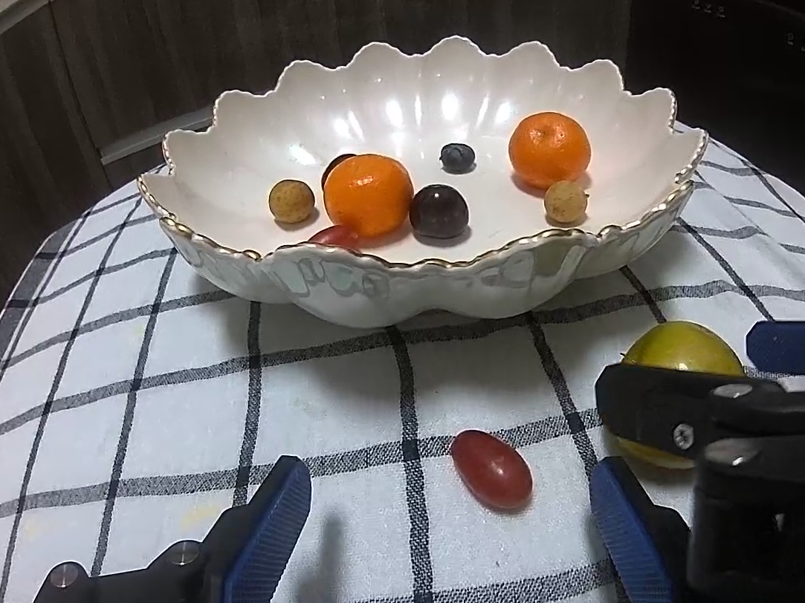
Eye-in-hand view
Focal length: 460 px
Input: Which has the larger distance to the camera, the green-yellow fruit near x=679, y=344 or the dark purple grape near x=436, y=211? Tell me briefly.
Output: Looks like the dark purple grape.
Input: Give your best guess for how wide the dark purple grape near x=436, y=211 is. Tell me briefly.
Output: Close to 2.7 centimeters.
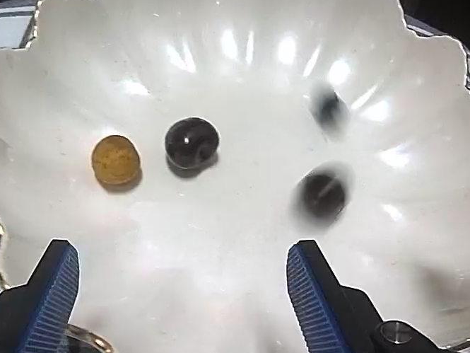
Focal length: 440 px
Input: Give your best guess for how wide the small brown round fruit near x=114, y=158 is. Tell me briefly.
Output: Close to 2.4 centimeters.
